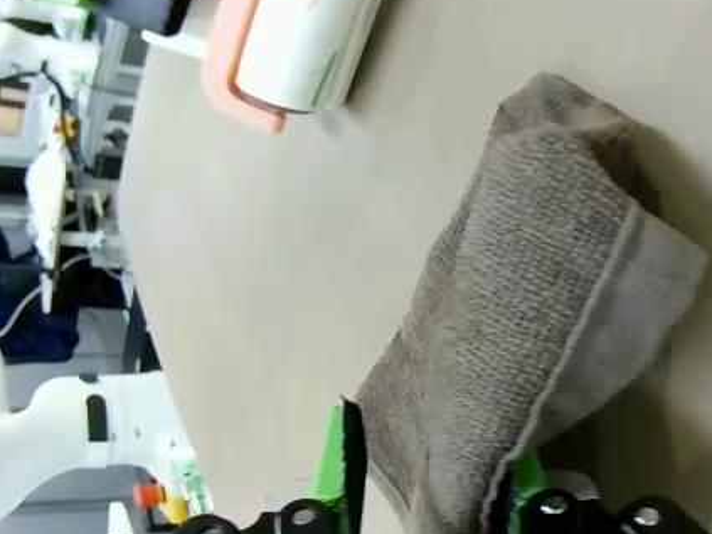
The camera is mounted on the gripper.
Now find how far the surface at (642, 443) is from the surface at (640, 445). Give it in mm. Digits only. 1
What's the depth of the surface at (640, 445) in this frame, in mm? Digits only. 165
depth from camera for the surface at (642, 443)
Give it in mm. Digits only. 165
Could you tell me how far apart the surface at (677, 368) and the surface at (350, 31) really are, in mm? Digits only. 196
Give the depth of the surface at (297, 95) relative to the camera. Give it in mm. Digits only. 271
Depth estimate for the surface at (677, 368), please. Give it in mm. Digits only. 156
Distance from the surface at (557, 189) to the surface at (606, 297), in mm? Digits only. 23
